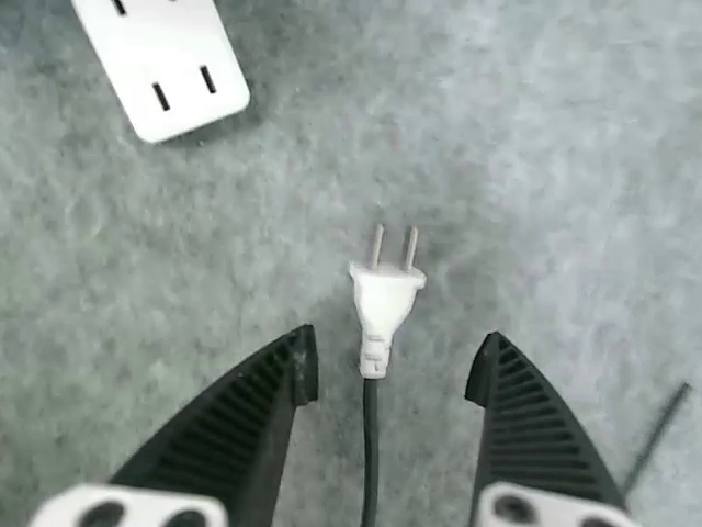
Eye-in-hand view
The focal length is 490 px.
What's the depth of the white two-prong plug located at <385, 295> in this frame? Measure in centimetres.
about 13.8 centimetres

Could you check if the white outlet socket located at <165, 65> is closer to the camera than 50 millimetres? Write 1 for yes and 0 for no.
0

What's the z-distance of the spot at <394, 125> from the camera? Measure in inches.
about 6.3 inches

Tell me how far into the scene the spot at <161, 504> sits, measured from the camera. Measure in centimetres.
about 6.9 centimetres

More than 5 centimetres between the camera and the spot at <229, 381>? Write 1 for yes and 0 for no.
1

